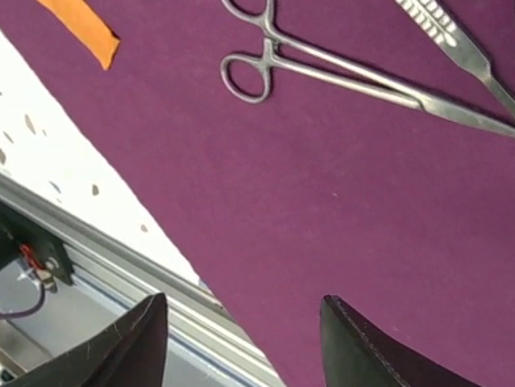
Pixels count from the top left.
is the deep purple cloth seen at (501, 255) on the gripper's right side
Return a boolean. true
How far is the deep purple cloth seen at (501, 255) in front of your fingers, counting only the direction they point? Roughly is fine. Around 44 mm to go.
